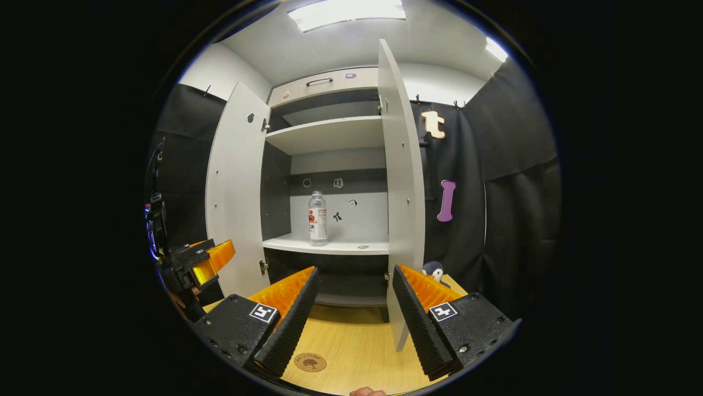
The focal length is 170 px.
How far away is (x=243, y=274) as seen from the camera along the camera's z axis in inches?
16.68

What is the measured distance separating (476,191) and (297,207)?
3.719 ft

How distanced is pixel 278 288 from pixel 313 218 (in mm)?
457

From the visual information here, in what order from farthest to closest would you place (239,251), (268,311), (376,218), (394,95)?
(376,218) > (239,251) > (394,95) > (268,311)

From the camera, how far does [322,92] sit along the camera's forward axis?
18.52 inches

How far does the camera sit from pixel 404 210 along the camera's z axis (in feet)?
0.919

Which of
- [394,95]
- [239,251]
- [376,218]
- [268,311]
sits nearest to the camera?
[268,311]

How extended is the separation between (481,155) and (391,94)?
3.395ft

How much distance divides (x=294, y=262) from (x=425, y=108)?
1451 millimetres

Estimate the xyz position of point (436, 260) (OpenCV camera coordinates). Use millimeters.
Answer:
(553, 367, 929)

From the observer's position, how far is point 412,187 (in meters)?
0.223

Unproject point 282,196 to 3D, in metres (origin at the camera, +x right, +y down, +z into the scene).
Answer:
(-0.326, -0.078, 0.733)

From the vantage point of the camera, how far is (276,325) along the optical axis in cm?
6.3

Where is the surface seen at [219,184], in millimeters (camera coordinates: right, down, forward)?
(-389, -89, 356)

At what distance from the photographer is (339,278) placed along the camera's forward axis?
2.287 ft

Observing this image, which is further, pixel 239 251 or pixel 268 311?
pixel 239 251

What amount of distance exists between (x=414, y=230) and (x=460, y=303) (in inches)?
5.93

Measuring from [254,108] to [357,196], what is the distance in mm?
657

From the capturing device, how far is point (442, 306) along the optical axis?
7.2 cm

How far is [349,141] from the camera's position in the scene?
0.657m

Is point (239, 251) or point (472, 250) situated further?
point (472, 250)

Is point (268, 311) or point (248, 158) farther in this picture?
point (248, 158)

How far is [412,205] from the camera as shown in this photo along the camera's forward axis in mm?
228
